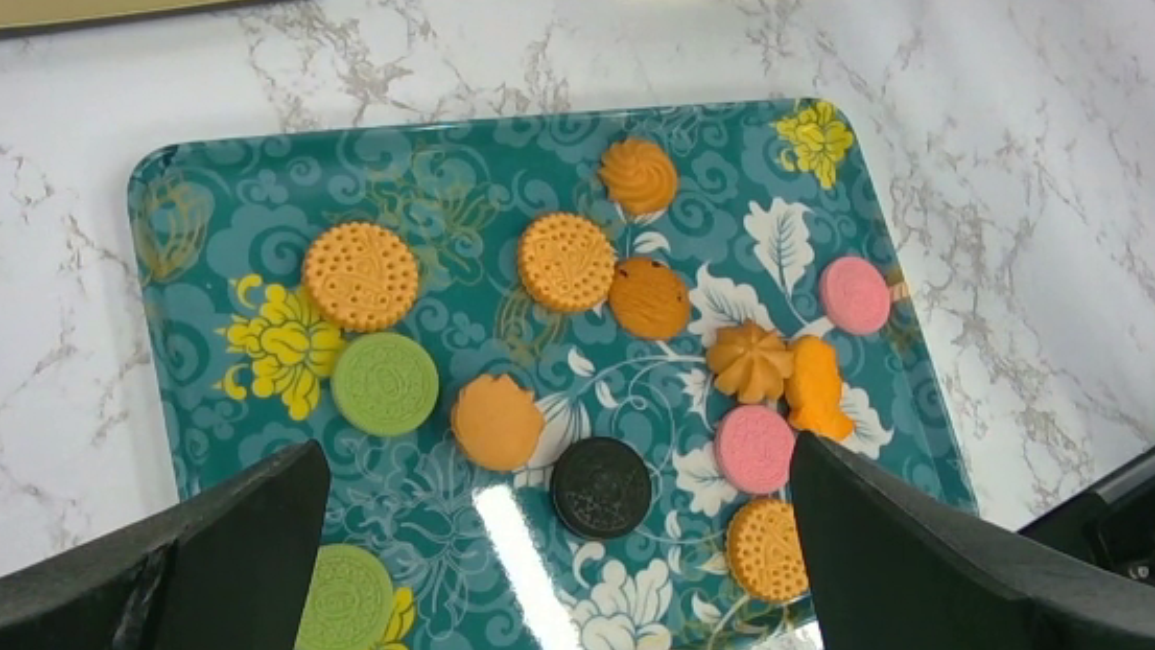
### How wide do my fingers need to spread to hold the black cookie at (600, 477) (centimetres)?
5

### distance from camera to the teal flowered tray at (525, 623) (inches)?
14

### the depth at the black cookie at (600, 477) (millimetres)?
361

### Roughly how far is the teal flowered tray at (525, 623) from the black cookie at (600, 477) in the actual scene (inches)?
3

